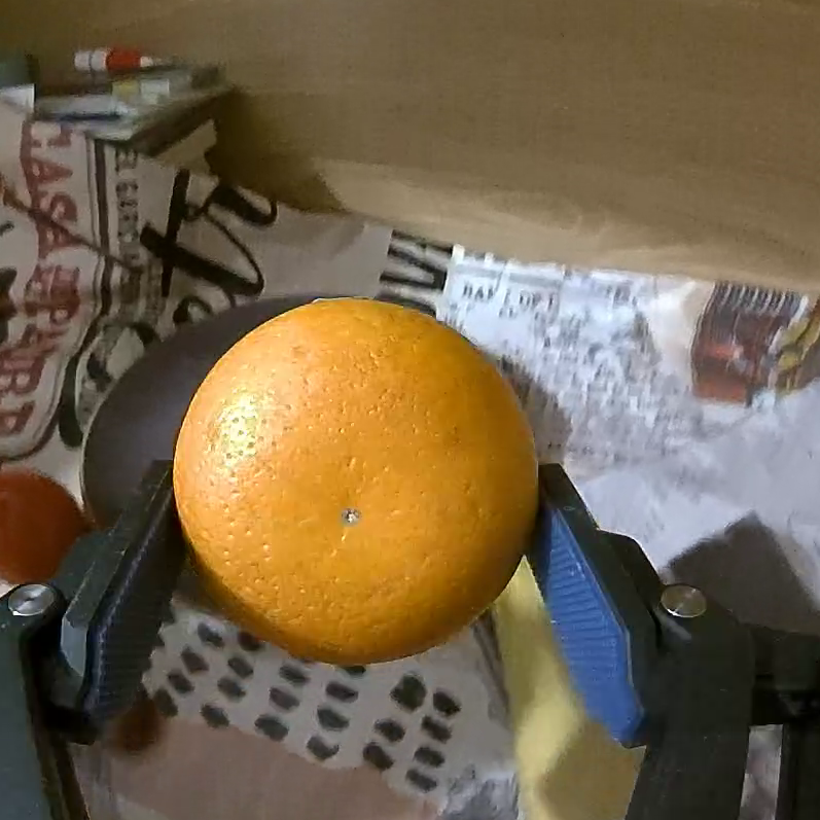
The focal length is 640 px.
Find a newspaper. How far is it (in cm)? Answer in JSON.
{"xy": [795, 457], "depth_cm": 26.6}
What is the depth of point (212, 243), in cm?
38.4
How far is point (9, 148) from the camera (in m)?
0.33
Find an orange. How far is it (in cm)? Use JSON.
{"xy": [356, 457], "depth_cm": 8.9}
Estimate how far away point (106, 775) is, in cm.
15.9
